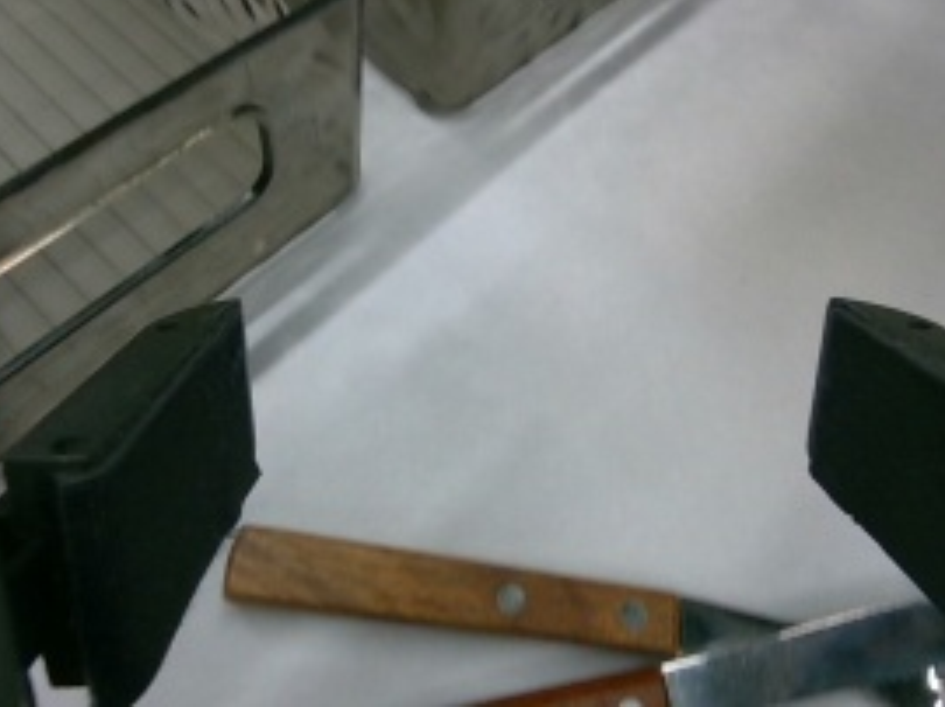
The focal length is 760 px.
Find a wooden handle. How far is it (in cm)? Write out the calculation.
Position in the image: (299, 572)
Opposite edges: (450, 624), (458, 562)
Size in the image = sqrt((458 - 450)^2 + (624 - 562)^2) = 63 px
Real size ≈ 1.3 cm
Distance from the camera = focal length * real size / size in the image = 760 * 1.3 / 63 = 15.7 cm
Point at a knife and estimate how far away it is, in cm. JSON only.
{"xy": [862, 645], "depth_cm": 17.1}
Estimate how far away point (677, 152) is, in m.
0.246
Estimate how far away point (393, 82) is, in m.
0.245
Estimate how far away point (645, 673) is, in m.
0.160
